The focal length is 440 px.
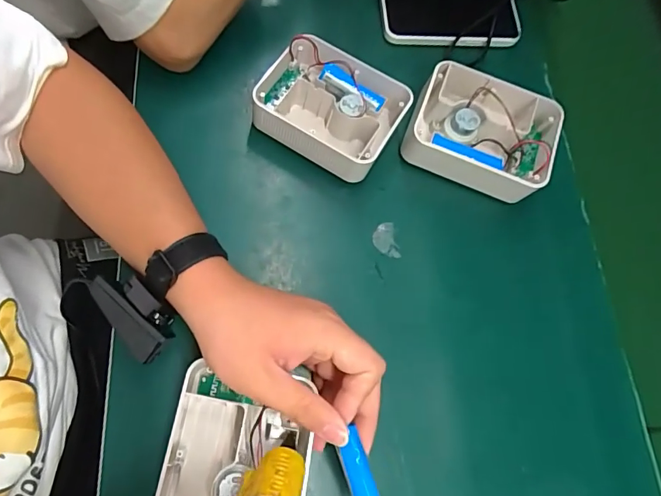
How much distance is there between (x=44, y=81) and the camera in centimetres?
32.4

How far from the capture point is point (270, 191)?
1.352 feet

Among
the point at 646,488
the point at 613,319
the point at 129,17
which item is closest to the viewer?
the point at 129,17

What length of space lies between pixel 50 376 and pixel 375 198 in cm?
33.9

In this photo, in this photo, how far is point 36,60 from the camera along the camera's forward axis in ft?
1.024

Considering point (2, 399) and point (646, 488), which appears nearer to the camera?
point (2, 399)

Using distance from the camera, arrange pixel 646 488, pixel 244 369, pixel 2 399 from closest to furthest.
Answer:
pixel 244 369 → pixel 2 399 → pixel 646 488

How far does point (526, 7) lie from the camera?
548 mm

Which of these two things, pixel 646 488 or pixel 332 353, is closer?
pixel 332 353

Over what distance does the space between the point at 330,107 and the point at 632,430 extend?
37.0cm

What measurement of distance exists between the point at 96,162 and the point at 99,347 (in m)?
0.193

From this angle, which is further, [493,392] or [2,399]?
[493,392]

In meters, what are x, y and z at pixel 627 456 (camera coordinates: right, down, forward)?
(0.232, 0.166, 0.398)

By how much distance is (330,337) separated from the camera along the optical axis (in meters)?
0.293

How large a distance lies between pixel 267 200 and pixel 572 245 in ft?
0.939

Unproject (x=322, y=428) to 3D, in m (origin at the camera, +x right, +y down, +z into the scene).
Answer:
(-0.008, 0.118, 0.296)

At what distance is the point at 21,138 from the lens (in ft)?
1.092

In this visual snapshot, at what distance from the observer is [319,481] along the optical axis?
344 millimetres

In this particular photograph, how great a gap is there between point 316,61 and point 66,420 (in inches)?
16.18

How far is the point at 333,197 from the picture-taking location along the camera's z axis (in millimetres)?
425

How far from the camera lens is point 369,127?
416 millimetres

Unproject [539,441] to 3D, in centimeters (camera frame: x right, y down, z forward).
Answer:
(16.4, 15.6, 39.1)

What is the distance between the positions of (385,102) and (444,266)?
0.167 m
